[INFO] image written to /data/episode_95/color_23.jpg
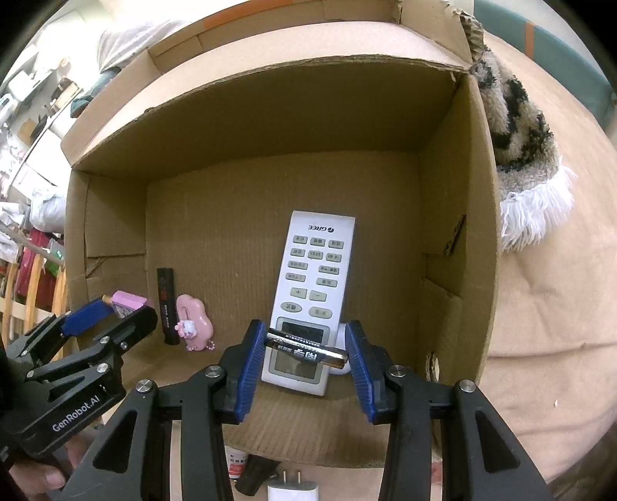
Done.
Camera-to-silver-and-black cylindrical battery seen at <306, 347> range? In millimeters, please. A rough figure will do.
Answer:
115
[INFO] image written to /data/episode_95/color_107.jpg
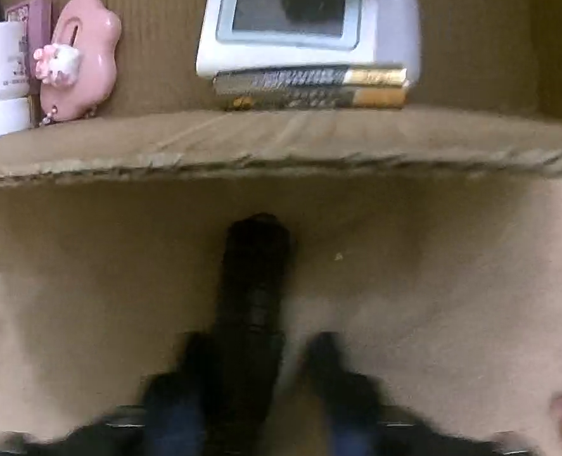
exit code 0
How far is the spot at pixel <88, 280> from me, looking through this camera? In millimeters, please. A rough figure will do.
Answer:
121
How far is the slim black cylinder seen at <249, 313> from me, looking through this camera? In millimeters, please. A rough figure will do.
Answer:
103
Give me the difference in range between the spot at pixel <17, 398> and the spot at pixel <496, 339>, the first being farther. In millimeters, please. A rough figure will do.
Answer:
25
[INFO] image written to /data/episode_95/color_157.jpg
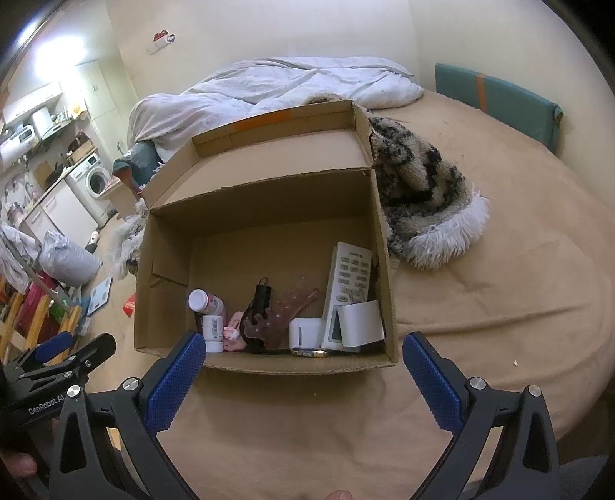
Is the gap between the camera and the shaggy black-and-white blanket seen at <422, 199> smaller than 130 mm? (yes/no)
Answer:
No
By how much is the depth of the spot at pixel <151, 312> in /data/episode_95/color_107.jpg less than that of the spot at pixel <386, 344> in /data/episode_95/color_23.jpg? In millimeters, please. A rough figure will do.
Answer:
50
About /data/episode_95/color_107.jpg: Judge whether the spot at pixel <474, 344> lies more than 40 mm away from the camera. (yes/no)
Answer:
Yes
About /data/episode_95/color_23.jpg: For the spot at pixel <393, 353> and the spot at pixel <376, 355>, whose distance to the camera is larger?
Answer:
spot at pixel <393, 353>
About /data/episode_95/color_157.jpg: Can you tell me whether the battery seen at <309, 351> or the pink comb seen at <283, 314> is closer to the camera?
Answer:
battery
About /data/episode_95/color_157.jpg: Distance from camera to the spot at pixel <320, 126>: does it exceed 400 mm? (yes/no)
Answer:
No
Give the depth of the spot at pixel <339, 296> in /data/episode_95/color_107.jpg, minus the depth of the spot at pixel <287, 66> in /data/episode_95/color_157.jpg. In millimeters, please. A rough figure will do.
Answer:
-949
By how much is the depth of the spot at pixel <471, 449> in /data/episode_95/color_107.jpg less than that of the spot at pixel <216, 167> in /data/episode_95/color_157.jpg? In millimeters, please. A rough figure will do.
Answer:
228
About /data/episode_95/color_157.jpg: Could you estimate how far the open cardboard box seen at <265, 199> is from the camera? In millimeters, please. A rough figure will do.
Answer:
257
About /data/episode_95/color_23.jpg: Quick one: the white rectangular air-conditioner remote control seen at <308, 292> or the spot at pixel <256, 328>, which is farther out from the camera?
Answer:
white rectangular air-conditioner remote control seen at <308, 292>
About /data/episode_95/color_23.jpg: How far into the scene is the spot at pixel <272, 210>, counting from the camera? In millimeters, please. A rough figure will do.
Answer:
178
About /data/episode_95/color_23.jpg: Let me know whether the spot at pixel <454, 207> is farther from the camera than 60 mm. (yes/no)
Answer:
Yes
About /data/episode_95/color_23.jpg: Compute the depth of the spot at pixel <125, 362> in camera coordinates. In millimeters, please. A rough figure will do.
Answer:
155
